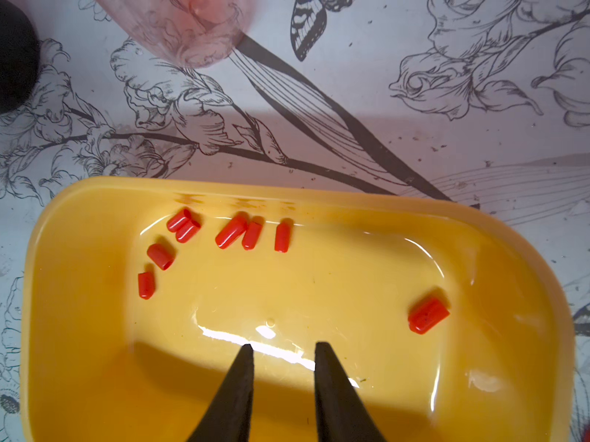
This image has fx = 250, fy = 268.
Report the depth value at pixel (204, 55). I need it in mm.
About 177 mm from the camera.
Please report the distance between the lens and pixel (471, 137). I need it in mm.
I'd estimate 154 mm.
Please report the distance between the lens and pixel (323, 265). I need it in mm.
The camera is 166 mm from pixel (323, 265).
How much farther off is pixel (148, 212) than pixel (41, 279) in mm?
40 mm, approximately.
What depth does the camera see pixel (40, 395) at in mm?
Roughly 137 mm from the viewpoint.
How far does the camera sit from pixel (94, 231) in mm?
Roughly 148 mm from the viewpoint.
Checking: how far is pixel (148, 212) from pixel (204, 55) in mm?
Just about 114 mm.
